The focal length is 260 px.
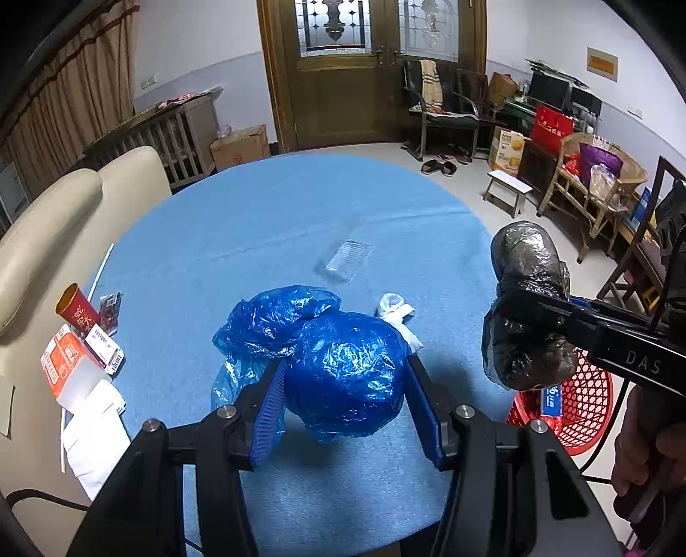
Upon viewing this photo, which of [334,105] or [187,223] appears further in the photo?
[334,105]

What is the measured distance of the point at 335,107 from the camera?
210.2 cm

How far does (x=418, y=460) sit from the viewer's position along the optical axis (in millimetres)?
187

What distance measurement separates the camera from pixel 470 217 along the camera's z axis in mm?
411

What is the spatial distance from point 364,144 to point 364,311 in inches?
103.80

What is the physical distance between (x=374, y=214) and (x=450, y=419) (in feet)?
1.292

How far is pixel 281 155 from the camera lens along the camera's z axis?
235.3cm

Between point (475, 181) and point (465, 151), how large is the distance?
0.708 metres

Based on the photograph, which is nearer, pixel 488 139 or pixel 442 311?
pixel 442 311

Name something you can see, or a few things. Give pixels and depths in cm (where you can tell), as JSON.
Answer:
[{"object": "clear wrapper", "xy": [345, 262]}, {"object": "white wad", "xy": [397, 311], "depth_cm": 25.6}, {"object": "red cup", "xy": [79, 311]}]

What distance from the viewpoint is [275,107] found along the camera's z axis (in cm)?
196.7

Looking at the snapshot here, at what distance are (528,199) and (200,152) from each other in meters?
2.640

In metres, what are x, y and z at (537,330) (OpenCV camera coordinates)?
(0.103, 0.019, 0.110)

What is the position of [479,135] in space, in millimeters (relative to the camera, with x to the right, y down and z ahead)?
(1403, -1620, 2050)

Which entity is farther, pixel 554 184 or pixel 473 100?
pixel 473 100

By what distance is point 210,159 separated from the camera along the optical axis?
1.839 m

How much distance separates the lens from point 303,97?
1.976m

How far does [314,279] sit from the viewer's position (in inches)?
13.14
